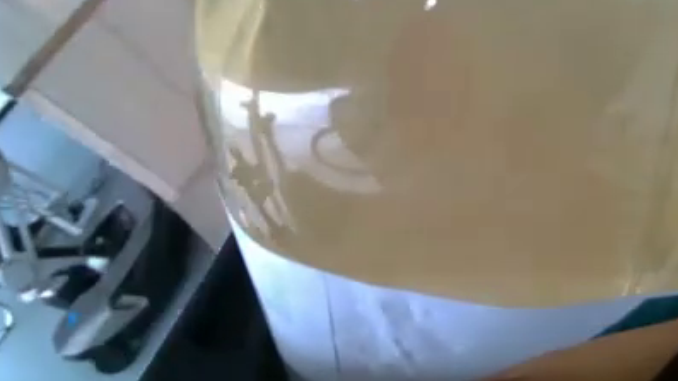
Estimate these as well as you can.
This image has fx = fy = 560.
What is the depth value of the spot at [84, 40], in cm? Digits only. 75.2
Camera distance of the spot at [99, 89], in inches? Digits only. 30.8
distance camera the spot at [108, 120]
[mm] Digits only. 800
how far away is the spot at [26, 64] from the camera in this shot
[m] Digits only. 0.729
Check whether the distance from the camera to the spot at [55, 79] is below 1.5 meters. Yes.
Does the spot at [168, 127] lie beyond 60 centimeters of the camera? Yes.
